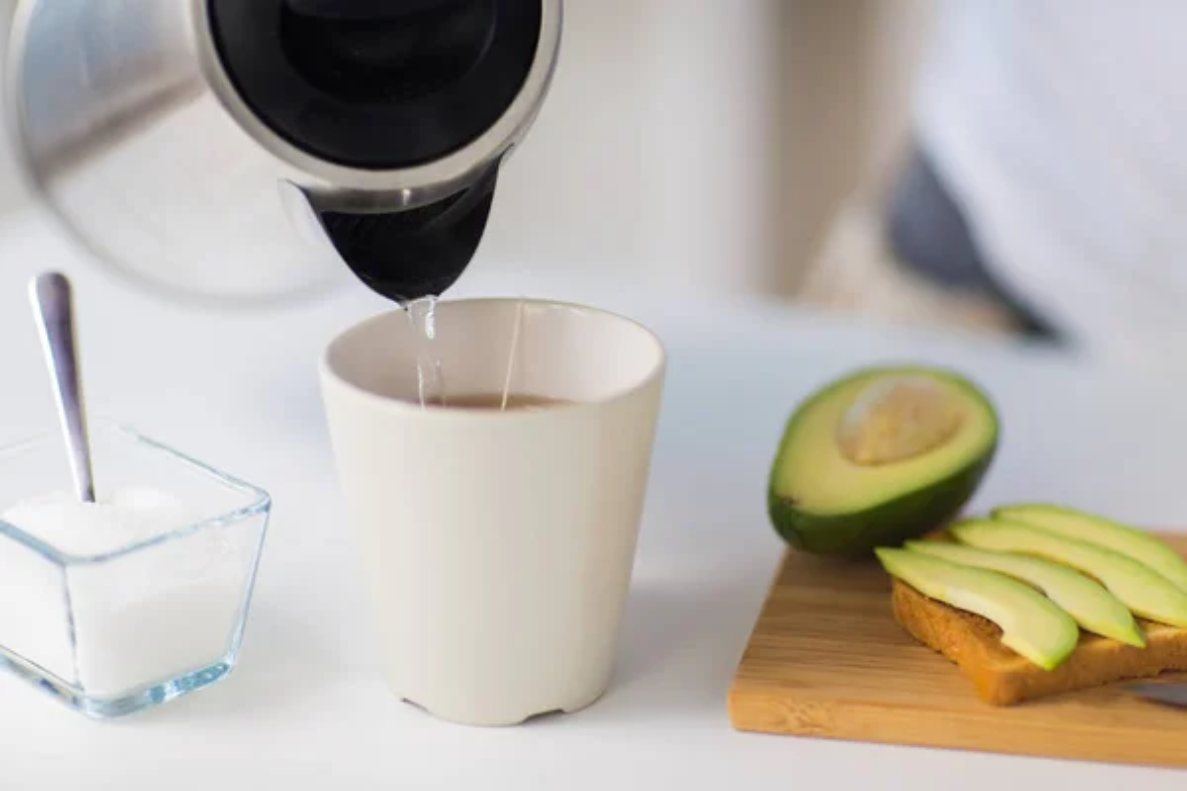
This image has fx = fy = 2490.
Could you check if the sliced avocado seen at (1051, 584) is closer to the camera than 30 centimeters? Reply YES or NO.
NO.
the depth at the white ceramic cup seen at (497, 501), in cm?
60.6
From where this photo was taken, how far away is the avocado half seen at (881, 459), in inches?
28.3
